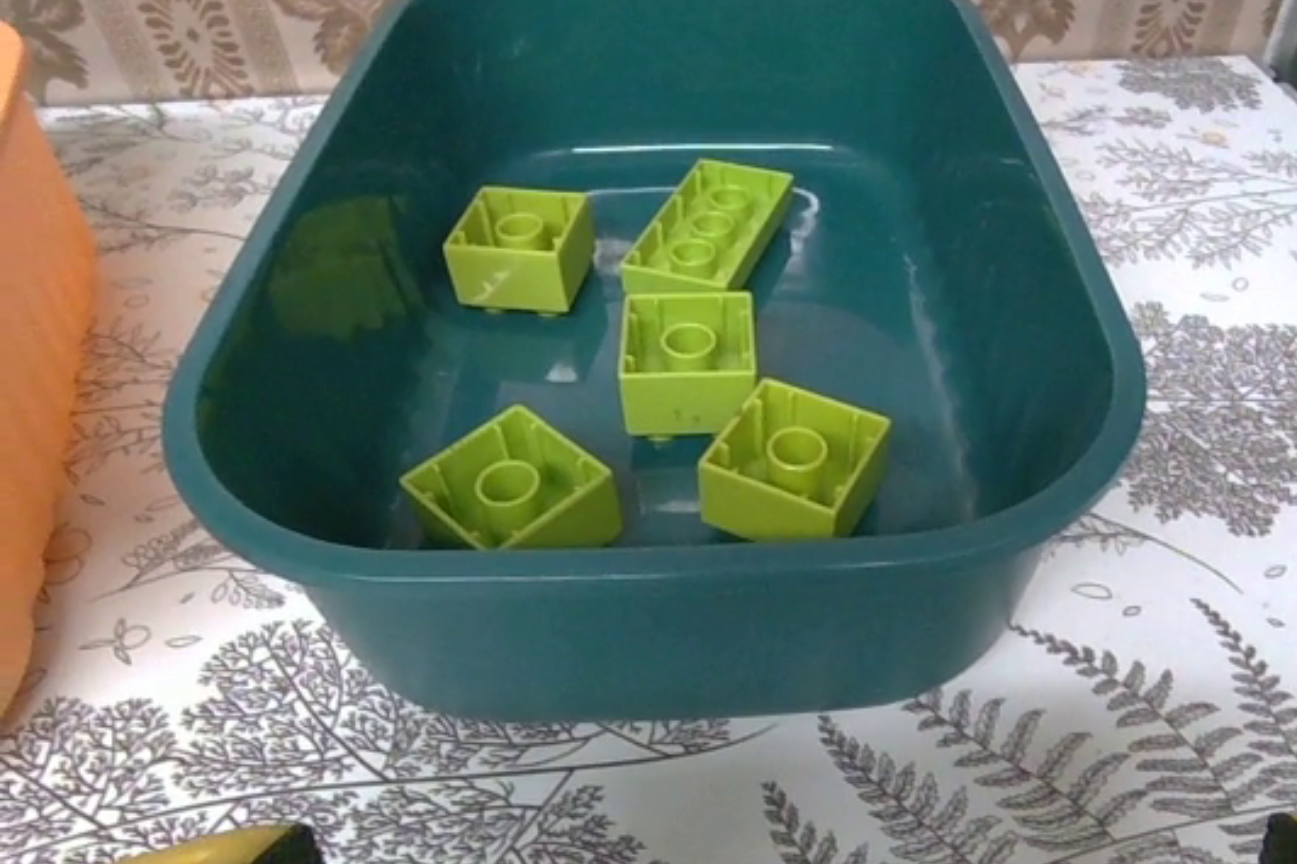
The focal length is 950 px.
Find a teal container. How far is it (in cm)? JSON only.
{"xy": [933, 290], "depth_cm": 27.4}
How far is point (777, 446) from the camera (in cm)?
20.9
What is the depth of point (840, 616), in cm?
14.7
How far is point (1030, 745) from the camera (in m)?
0.186
